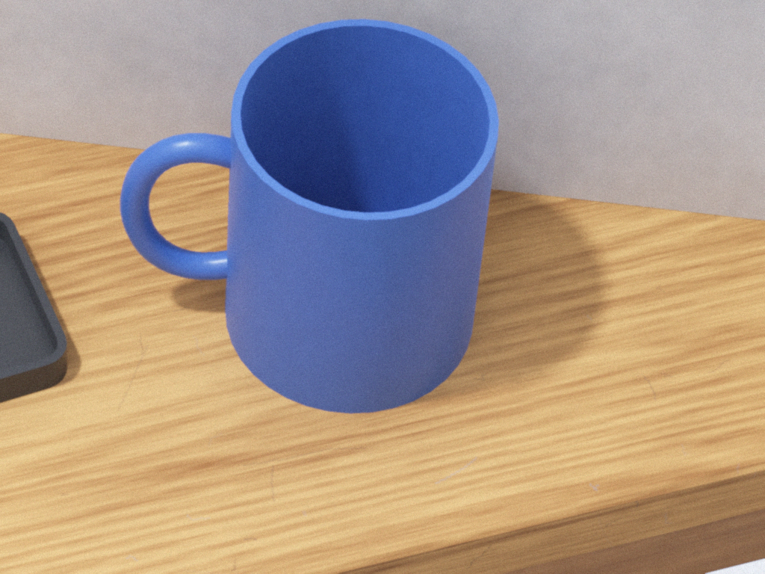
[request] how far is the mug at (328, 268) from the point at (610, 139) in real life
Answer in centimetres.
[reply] 14.8
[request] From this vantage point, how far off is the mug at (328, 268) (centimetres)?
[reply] 103.0
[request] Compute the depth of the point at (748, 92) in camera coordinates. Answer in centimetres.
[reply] 110.3
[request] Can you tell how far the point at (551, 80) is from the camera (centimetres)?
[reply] 110.8
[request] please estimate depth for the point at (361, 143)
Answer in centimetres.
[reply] 110.8
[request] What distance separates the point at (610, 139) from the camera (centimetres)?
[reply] 112.9
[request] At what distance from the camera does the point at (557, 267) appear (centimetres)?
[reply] 113.6
